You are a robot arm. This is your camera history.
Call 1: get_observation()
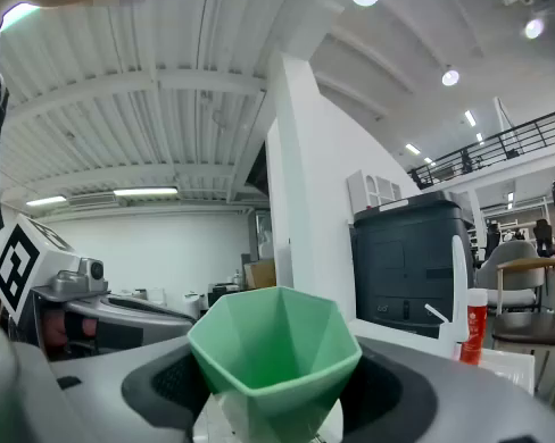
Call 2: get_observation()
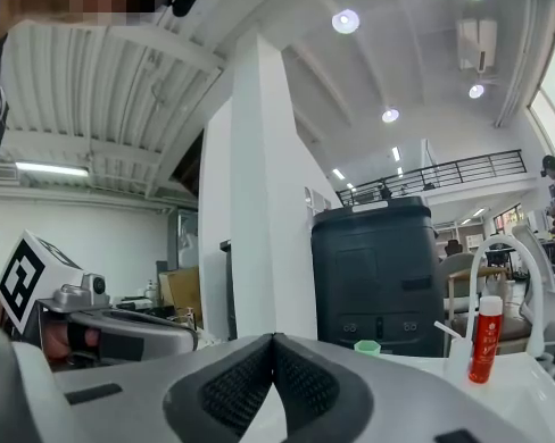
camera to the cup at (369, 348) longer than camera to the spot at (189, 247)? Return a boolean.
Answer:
False
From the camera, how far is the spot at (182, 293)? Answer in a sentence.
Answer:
That's 122 centimetres.
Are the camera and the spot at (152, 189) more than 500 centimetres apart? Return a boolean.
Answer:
False
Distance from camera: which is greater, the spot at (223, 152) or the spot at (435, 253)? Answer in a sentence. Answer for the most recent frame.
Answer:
The spot at (223, 152), it's more distant.
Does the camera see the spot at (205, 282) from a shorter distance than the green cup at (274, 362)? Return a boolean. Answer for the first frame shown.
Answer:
False
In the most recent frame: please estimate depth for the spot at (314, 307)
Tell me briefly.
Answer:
Somewhere near 60 centimetres.
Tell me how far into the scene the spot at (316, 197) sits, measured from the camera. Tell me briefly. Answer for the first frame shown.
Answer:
Somewhere near 80 centimetres.
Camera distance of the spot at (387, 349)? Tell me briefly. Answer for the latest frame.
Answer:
Roughly 47 centimetres from the viewpoint.
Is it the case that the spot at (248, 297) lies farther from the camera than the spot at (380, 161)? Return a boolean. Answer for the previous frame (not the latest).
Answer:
False
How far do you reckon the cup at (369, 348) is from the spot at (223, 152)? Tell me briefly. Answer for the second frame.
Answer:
About 180 centimetres apart.
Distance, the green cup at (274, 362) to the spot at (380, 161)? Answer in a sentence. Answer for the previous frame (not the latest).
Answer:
That's roughly 348 centimetres.
